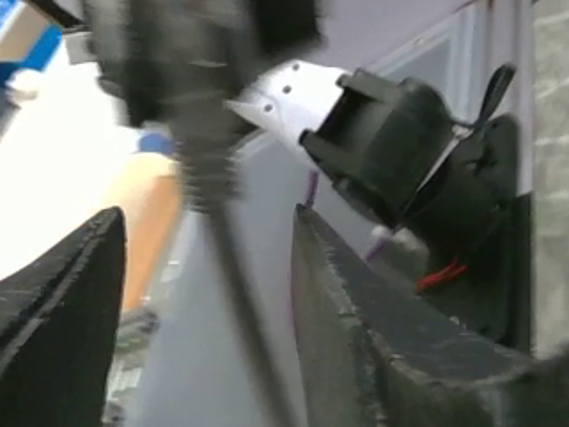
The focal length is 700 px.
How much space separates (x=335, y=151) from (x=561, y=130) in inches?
7.35

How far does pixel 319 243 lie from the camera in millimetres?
119

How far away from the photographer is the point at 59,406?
0.308 ft

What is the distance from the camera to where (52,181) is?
2.212 metres

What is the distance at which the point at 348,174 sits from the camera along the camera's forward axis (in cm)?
44.0

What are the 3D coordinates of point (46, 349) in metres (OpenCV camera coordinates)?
(-0.030, 0.017, 0.087)

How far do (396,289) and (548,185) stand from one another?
1.426 feet

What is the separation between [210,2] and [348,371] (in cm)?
7.1

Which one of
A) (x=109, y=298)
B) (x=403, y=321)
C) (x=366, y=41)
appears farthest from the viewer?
(x=366, y=41)

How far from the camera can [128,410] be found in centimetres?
80.2

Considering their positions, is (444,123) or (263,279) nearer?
(444,123)

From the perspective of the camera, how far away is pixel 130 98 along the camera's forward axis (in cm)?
11.7

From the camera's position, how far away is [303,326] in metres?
0.125

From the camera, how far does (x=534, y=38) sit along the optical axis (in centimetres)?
60.4

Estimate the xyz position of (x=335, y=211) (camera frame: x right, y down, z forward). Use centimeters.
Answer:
(4.9, -0.3, 69.7)

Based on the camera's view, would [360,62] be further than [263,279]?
Yes

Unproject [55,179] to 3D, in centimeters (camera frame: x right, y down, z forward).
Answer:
(-74.3, -10.9, 221.7)

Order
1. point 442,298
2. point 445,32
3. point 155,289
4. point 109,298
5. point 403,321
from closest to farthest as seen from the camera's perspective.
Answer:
point 403,321, point 109,298, point 442,298, point 445,32, point 155,289

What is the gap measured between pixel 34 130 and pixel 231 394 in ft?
6.087

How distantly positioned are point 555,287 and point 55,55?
7.494 ft

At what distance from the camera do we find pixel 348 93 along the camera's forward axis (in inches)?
17.99
